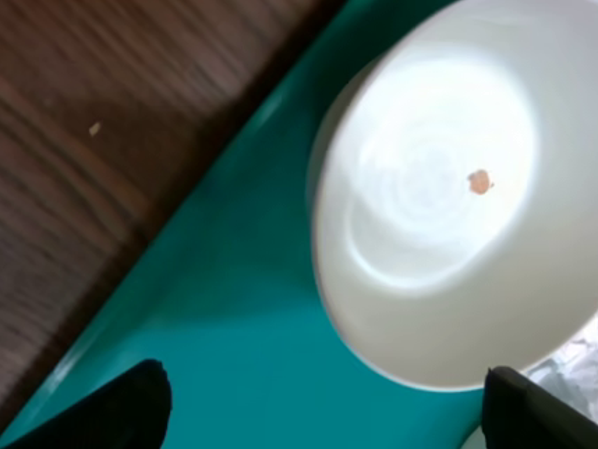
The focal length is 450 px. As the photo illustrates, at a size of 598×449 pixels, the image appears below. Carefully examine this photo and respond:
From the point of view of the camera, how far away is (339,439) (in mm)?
200

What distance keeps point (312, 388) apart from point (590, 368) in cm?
12.3

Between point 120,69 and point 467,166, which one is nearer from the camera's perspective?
point 120,69

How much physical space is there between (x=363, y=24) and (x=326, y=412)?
15.3cm

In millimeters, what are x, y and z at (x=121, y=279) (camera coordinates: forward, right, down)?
(153, -58, 18)

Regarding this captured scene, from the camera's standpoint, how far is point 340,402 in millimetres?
194

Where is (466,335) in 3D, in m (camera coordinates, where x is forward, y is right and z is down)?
(0.159, 0.060, 0.040)

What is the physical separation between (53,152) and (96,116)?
16mm

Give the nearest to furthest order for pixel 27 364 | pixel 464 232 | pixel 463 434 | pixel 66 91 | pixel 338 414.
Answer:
1. pixel 66 91
2. pixel 27 364
3. pixel 464 232
4. pixel 338 414
5. pixel 463 434

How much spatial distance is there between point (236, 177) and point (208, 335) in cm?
5.9

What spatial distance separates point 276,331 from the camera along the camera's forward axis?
0.568 ft

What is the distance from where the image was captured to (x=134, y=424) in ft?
0.275

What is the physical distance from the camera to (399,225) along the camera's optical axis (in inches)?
6.59

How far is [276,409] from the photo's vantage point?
0.185 meters

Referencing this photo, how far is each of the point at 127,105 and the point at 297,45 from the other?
5.5 centimetres

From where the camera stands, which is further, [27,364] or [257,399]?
[257,399]

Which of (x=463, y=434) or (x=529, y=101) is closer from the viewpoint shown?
(x=529, y=101)

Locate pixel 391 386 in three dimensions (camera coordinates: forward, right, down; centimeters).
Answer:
(19.9, 4.1, 7.2)

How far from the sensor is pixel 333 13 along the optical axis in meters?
0.144

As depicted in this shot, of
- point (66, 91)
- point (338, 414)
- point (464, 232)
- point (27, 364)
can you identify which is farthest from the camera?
point (338, 414)

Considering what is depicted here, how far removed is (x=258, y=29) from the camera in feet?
0.460

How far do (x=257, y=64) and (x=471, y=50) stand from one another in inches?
2.77

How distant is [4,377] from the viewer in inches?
6.07
